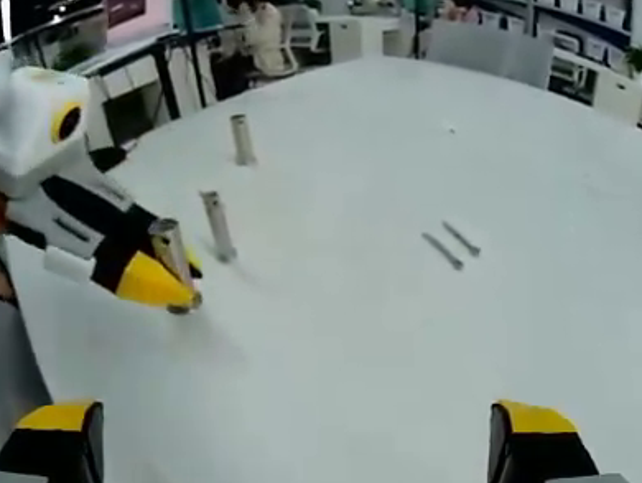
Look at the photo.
When the point at (567, 205) and the point at (298, 290) are compared by distance to the camera, the closer is the point at (298, 290).
The distance from the camera to the point at (481, 119) is 54.9 cm.
The point at (497, 373) has a depth from the camera of 19.6 cm.
From the viewpoint of this photo, the point at (165, 320) is 24.3 cm away.
In camera coordinates, the point at (430, 267) has a depth of 27.4 cm.
Looking through the camera, the point at (287, 257) is about 29.3 cm away.
